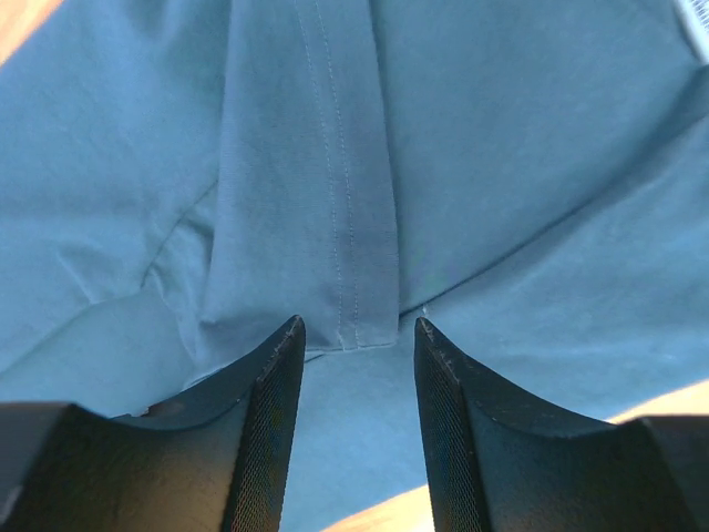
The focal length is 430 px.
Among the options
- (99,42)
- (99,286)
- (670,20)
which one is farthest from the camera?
(99,286)

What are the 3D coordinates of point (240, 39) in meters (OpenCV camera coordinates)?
(-0.040, -0.075, 0.140)

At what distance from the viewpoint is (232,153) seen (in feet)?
0.502

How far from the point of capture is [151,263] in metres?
0.175

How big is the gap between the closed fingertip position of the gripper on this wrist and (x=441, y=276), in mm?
38

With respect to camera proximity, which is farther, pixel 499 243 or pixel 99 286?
pixel 99 286

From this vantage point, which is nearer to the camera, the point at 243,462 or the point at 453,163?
the point at 243,462

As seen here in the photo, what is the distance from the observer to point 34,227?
7.00 inches

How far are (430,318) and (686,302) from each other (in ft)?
0.300

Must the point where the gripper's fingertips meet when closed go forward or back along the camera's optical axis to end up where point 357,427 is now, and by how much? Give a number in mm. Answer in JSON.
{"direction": "forward", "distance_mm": 50}

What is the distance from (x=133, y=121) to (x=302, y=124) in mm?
64

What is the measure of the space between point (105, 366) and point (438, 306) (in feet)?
0.528

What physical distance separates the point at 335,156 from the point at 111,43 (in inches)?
3.48

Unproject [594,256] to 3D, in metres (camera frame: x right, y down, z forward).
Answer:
(0.078, -0.004, 0.145)

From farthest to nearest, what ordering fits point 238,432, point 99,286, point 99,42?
point 99,286, point 99,42, point 238,432

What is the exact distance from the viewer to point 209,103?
15.1 centimetres

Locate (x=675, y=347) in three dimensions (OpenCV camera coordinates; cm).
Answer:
(11.9, 3.0, 16.2)

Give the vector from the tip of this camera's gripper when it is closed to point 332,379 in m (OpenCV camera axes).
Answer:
(-0.012, 0.028, 0.040)

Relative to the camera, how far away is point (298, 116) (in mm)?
146

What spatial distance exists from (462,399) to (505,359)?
0.097 metres

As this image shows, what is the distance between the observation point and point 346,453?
0.211 metres

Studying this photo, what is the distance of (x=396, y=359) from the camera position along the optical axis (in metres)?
0.176

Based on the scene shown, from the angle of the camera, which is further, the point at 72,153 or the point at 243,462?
the point at 72,153

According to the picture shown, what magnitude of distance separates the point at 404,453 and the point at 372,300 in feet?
0.263

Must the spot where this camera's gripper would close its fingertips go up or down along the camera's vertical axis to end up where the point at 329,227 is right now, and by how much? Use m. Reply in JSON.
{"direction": "up", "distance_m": 0.035}

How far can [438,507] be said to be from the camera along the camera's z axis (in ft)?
0.327

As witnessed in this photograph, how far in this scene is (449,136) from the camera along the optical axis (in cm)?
14.6
